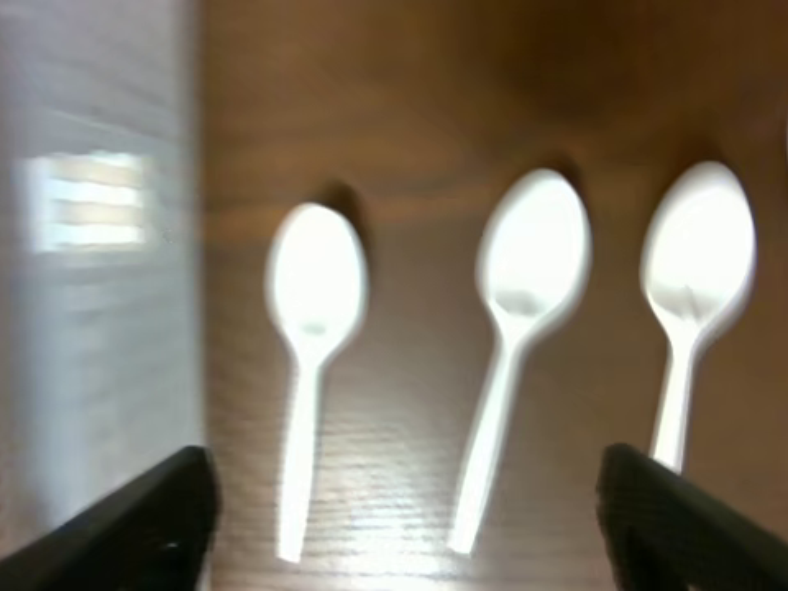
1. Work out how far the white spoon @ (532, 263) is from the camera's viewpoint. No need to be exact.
0.22 meters.
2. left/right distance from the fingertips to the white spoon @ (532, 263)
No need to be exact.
Right: 0.05 meters.
